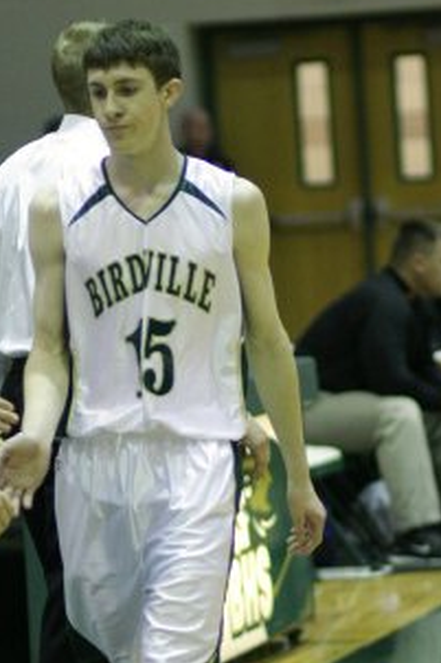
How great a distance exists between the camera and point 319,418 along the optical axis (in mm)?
15732

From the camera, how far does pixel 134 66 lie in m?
7.44

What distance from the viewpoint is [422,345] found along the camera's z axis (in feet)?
53.2

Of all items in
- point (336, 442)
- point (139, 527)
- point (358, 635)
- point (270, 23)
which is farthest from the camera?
point (270, 23)

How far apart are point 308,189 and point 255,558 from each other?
1149cm

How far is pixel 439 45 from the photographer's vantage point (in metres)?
23.7

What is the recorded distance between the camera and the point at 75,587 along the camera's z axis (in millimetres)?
7465

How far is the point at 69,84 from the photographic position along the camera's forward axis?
8.96 m

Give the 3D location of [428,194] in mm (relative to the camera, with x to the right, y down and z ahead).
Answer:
(1180, -777, 23856)

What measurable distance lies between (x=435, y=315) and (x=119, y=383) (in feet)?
31.1

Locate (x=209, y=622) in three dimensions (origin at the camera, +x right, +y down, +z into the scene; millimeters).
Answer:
(-19, 500, 7243)

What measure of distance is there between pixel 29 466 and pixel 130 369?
0.40m

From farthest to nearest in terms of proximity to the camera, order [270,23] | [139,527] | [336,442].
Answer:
[270,23] > [336,442] > [139,527]

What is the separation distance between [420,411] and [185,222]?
8841 mm

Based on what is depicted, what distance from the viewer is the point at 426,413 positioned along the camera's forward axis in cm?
1639

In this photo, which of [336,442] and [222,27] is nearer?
[336,442]

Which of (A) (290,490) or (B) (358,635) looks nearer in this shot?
(A) (290,490)

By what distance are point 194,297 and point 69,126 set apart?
5.73 ft

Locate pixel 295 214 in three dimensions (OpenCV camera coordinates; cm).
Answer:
(42, -67, 2389)

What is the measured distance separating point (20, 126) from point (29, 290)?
1473 cm

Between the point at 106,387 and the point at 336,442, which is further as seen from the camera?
the point at 336,442

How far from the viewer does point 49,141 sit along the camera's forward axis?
30.1ft

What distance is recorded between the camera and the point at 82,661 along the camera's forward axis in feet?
25.7
